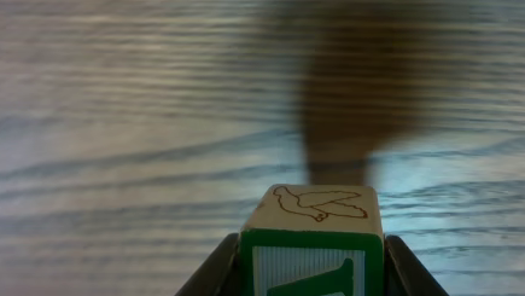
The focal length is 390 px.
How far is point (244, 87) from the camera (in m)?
0.123
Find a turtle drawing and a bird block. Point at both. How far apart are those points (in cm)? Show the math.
Turtle drawing: pixel (316, 204), depth ≈ 9.2 cm
Bird block: pixel (310, 236), depth ≈ 7.7 cm
Difference across the image ≈ 0.3 cm
Depth difference = 9.2 − 7.7 = 1.5 cm
Total distance = √(difference across the image² + depth difference²) = √(0.3² + 1.5²) = 1.5 cm
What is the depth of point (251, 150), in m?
0.130
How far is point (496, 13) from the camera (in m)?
0.104
